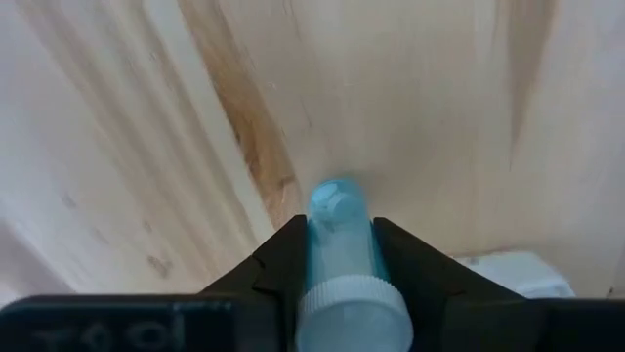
* **sensor-to-bottle seen at x=340, y=256 distance:** 8 centimeters
* **farther from lens, pixel x=62, y=266 or pixel x=349, y=62:** Pixel x=62, y=266
* **distance from camera to pixel x=248, y=98:** 11 centimeters
